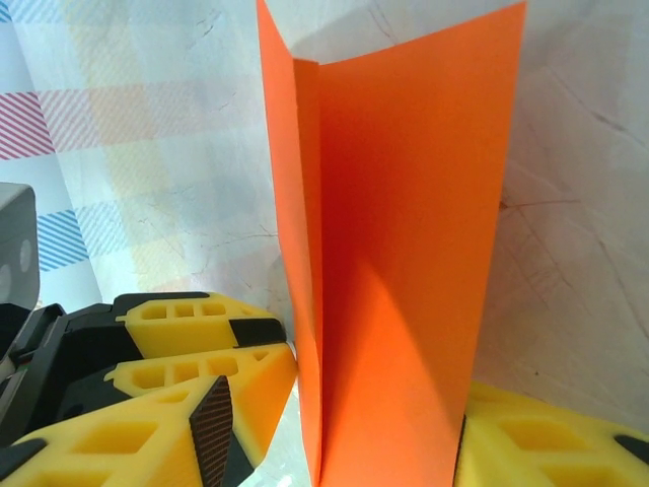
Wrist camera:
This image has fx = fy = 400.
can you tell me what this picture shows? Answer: a gripper with yellow and black fingers is around a folded orange sheet, over a checked cloth with a wrinkled translucent covering.
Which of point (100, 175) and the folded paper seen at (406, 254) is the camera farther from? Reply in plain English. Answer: Of point (100, 175) and the folded paper seen at (406, 254), the one sitting further away is point (100, 175).
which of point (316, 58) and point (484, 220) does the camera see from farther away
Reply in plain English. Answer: For point (316, 58) versus point (484, 220), the deeper object is point (316, 58).
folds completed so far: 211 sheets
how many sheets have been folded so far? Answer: 211 sheets
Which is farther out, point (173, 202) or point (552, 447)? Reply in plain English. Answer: Depth comparison of point (173, 202) and point (552, 447): the farther is point (173, 202).
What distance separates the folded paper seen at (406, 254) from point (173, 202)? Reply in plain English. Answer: The distance from the folded paper seen at (406, 254) to point (173, 202) is 182mm.
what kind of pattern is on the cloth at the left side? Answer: it has a checked pattern with red, blue and yellow bands, some of them with diagonal stripes.
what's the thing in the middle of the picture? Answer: a folded orange sheet
